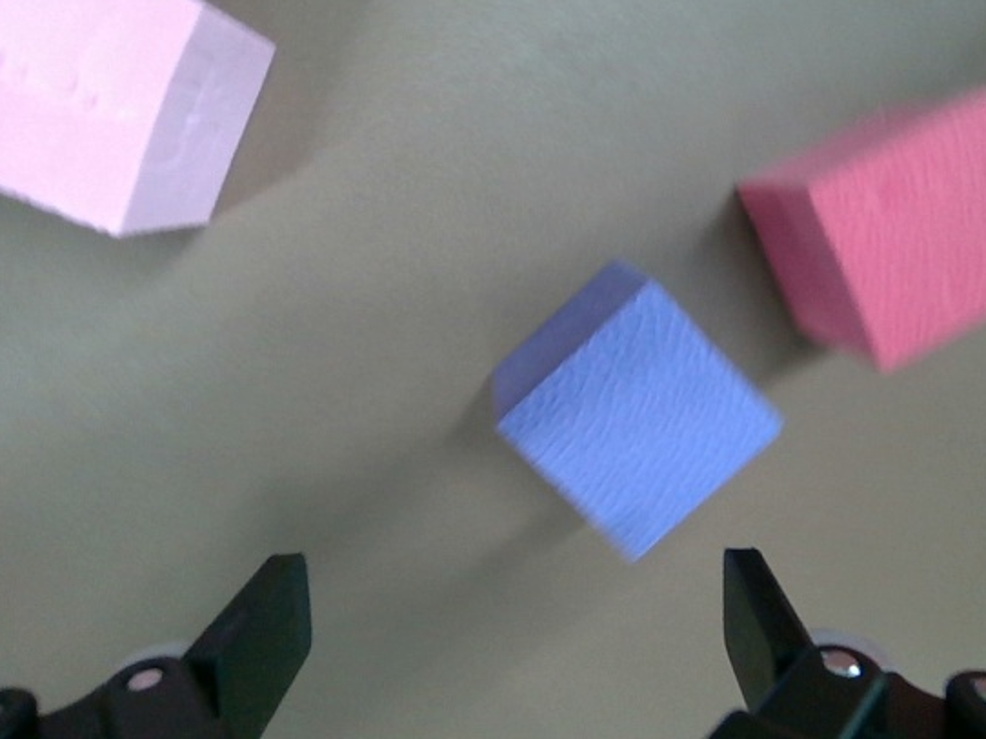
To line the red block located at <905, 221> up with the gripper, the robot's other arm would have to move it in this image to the left.
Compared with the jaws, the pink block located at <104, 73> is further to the left in the image.
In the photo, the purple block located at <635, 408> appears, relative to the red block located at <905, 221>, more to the left.
